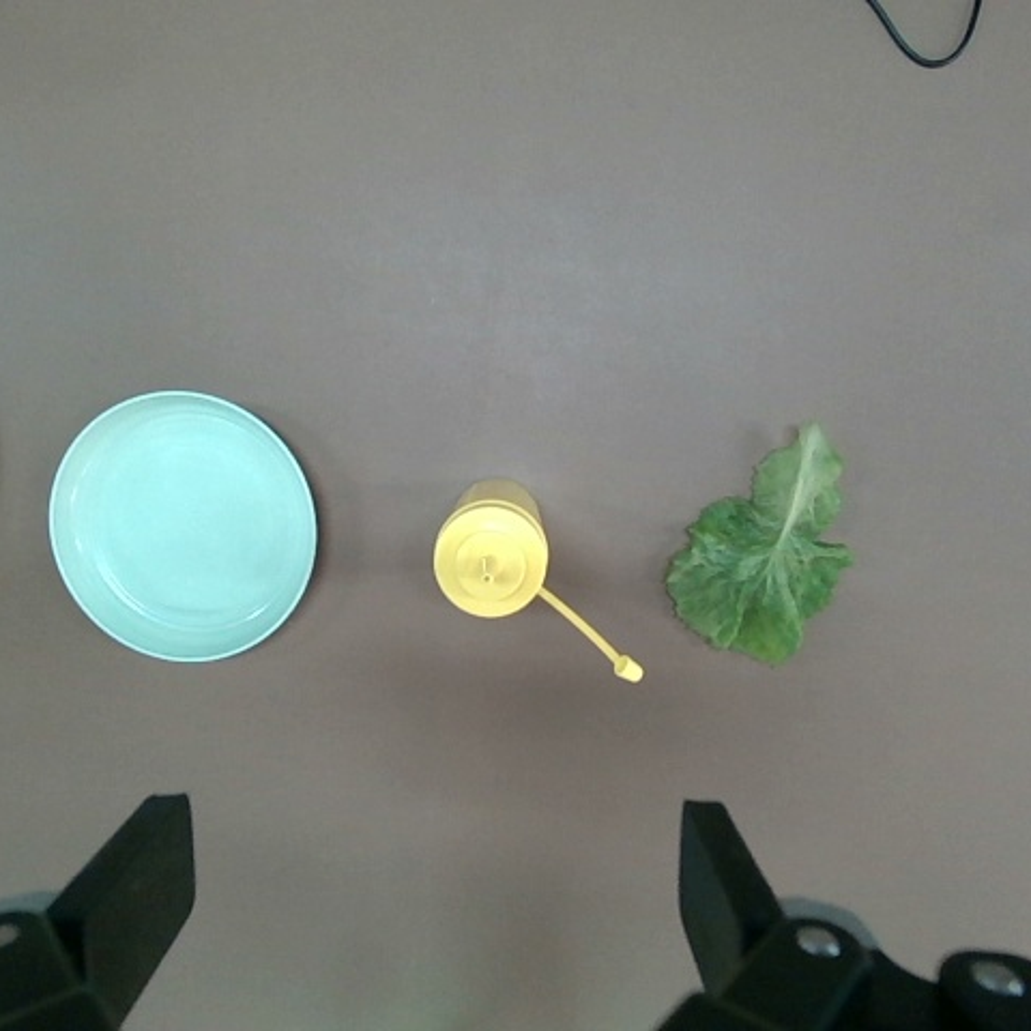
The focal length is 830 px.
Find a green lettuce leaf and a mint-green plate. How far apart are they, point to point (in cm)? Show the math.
Green lettuce leaf: at (754, 574), depth ~ 59.1 cm
Mint-green plate: at (181, 503), depth ~ 61.6 cm
Offset in the image plane ~ 42.1 cm
Depth offset = 61.6 - 59.1 = 2.5 cm
Straight-line distance = sqrt(offset in the image plane**2 + depth offset**2) = sqrt(42.1**2 + 2.5**2) = 42.2 cm
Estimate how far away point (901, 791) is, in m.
0.626
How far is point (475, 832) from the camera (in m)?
0.647
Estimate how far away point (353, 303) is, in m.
0.598
